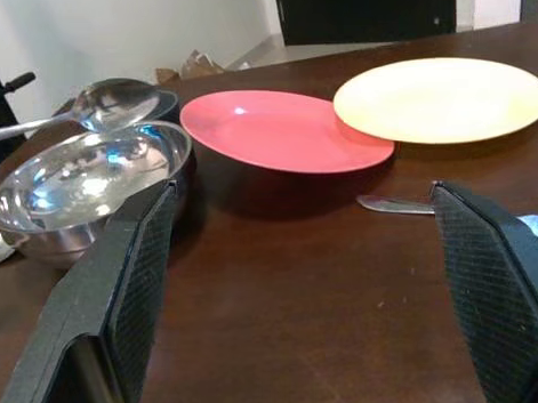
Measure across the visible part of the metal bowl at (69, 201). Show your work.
Actual size ≈ 15.8 cm
Endpoints: (2, 235), (190, 141)
Size in pixels = √((190 - 2)² + (235 - 141)²) = 210 px
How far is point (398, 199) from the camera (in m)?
0.36
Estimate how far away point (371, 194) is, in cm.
37.7
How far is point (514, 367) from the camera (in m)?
0.07
